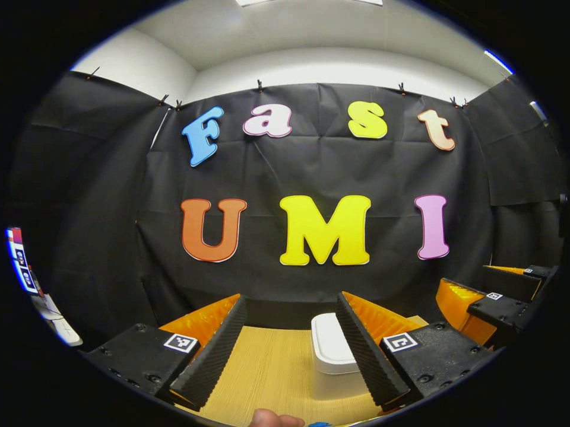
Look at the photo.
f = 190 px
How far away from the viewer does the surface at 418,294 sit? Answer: about 22.4 inches
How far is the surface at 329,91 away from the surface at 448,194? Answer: about 31.1 inches
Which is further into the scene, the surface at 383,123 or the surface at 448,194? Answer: the surface at 383,123
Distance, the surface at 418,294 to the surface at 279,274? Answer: about 22.8 inches
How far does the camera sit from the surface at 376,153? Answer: about 27.0 inches
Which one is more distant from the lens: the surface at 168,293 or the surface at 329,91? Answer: the surface at 329,91
